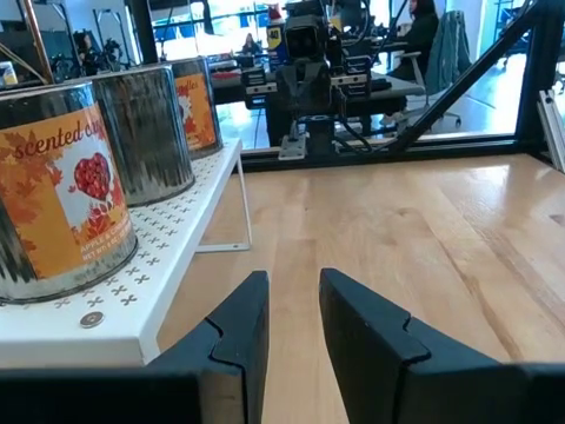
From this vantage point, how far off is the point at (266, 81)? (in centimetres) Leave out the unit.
55.8
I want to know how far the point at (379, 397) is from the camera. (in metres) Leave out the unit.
0.068
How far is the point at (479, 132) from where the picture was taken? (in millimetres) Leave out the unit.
810
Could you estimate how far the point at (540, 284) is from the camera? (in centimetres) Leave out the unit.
37.0
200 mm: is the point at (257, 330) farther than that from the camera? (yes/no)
No
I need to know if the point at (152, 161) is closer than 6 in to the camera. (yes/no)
No
